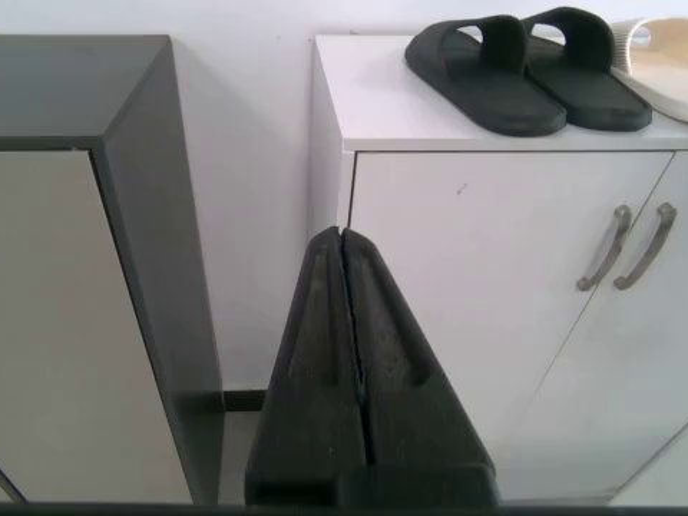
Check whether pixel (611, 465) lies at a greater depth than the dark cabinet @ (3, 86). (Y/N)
Y.

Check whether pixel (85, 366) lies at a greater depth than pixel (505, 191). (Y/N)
Y.

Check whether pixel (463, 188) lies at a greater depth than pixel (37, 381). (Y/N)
N.

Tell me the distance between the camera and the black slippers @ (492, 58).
377 mm.

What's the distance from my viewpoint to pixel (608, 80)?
369 mm.

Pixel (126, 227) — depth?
329 mm.

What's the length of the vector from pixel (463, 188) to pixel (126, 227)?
243 mm.

